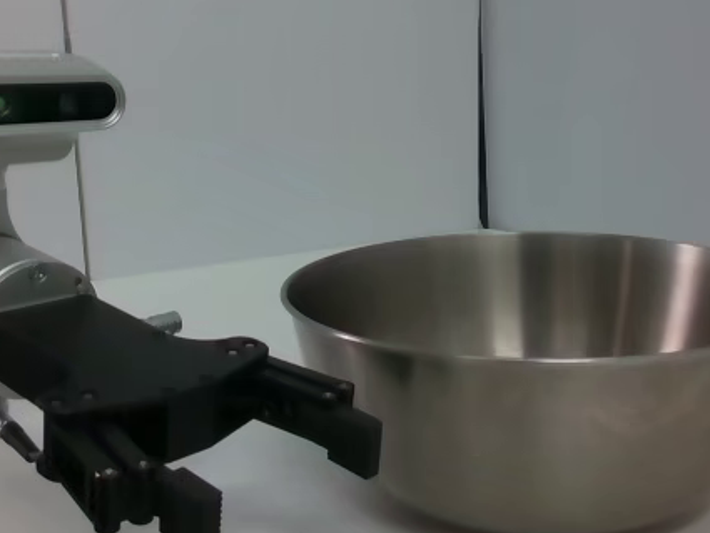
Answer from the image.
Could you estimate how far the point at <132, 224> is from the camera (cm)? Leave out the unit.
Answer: 86.6
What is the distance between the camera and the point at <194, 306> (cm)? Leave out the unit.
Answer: 77.6
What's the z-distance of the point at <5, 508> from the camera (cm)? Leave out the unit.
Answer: 44.6
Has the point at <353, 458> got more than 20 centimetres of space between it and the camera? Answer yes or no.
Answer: yes
